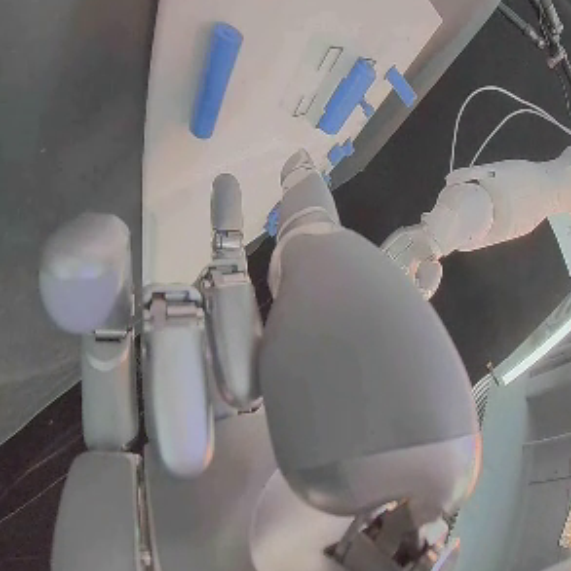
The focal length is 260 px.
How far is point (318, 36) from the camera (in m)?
0.153
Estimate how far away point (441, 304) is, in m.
0.973
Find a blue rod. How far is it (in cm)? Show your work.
Location: (219, 80)
Edges: (200, 136), (228, 25)
Span in the image = sqrt((228 - 200)^2 + (136 - 25)^2) = 114 px
Physical span: about 4.8 cm
Distance = focal length * physical span / span in the image = 260 * 4.8 / 114 = 10.9 cm
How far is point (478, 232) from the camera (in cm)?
34.6
